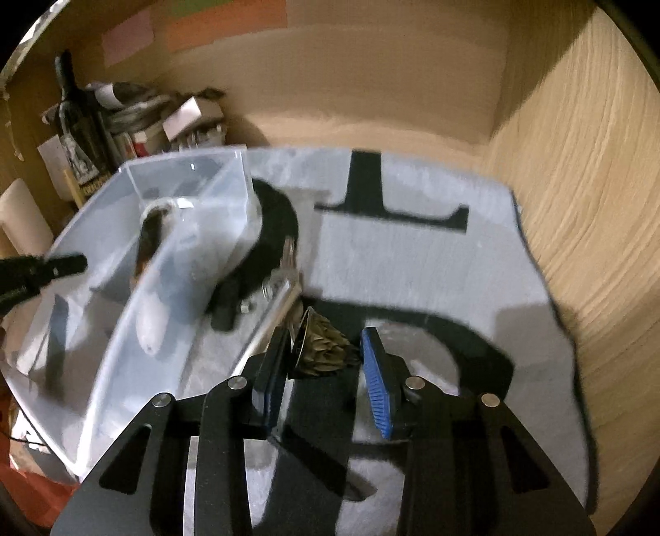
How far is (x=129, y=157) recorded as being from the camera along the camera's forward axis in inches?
11.32

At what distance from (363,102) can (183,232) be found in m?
0.314

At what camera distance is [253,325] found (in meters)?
0.174

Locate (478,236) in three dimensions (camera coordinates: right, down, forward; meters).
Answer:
(0.163, -0.040, 0.231)

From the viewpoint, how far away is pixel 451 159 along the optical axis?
0.342 m

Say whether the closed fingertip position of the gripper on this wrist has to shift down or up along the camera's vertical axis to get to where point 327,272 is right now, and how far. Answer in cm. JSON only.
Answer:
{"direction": "up", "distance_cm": 3.8}

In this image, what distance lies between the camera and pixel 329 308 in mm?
184

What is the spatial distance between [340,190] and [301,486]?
10.83 inches

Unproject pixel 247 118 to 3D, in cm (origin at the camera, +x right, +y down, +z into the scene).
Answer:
(-12.3, -25.2, 34.2)

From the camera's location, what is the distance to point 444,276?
7.89 inches

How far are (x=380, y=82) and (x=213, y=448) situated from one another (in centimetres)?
40.2

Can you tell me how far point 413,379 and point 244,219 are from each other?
0.214 m

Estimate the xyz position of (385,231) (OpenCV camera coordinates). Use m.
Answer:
(0.059, -0.040, 0.235)

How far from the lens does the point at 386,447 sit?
4.73 inches

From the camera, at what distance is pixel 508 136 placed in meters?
0.239

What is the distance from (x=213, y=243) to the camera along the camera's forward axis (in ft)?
0.600

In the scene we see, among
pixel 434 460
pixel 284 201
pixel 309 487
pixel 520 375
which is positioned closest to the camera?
pixel 434 460

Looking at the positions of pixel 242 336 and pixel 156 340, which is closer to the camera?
pixel 156 340

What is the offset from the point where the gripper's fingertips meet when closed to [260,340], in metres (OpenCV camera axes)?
(-0.041, 0.005, 0.024)

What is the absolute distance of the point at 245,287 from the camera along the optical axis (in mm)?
195

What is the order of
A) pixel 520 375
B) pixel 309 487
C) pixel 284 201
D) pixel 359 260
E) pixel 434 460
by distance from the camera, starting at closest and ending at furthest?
pixel 434 460, pixel 309 487, pixel 520 375, pixel 359 260, pixel 284 201

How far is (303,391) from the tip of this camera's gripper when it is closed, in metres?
0.041

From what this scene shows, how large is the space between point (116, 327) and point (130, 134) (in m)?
0.296

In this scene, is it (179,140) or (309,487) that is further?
(179,140)

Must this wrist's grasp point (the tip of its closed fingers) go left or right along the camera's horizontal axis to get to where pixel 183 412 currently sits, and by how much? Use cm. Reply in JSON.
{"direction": "left", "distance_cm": 4.7}

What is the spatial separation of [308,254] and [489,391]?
18.0cm

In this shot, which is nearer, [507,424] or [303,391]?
[507,424]
